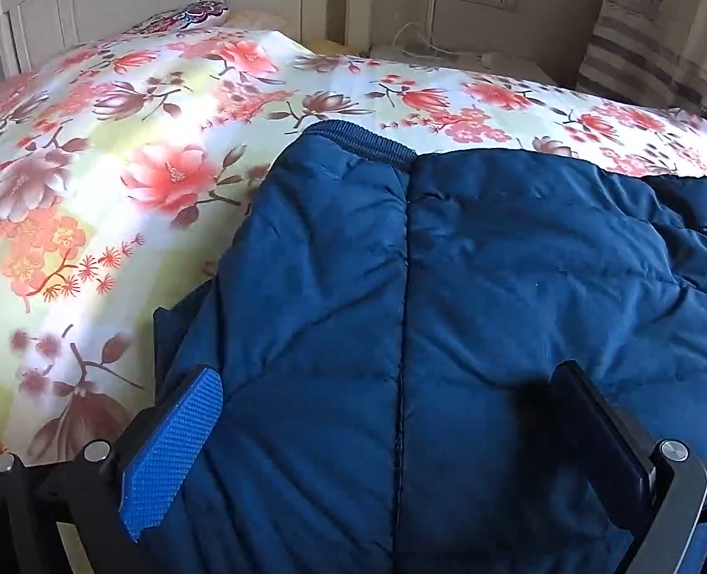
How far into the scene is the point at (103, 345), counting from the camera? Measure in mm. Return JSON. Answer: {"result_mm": 163}
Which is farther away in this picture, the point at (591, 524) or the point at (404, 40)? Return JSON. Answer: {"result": "point at (404, 40)"}
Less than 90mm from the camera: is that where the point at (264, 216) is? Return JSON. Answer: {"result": false}
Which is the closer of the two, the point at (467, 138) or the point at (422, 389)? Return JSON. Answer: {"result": "point at (422, 389)"}
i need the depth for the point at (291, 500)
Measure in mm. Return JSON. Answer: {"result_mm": 92}
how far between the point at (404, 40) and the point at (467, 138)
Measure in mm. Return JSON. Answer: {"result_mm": 877}
